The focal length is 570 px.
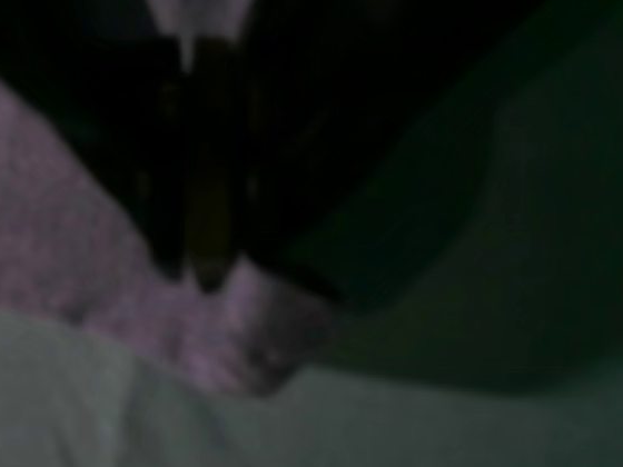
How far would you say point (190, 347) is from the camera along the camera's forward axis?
0.137 meters

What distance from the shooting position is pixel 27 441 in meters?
0.153

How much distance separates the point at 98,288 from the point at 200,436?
45 millimetres

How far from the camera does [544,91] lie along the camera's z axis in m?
0.112

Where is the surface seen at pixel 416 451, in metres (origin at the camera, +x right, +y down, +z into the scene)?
(0.020, 0.042, 0.123)

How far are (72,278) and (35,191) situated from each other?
0.089 feet

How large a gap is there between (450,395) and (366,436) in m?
0.019

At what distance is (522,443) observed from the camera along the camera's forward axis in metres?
0.117

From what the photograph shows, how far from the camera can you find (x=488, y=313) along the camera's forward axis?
0.385 ft

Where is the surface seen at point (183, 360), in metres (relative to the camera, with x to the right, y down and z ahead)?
(-0.031, 0.031, 0.137)

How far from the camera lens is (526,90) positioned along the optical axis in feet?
0.370

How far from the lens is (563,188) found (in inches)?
4.43

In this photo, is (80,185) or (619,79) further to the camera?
(80,185)

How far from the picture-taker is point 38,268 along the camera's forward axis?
0.150m

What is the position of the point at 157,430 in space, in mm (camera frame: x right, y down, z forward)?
(-37, 48, 140)

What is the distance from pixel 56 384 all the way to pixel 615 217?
13.2 centimetres

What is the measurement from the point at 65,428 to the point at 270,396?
0.060 m

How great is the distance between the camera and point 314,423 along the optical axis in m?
0.129

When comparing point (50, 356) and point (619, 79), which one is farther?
point (50, 356)

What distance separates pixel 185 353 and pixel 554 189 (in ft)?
0.282
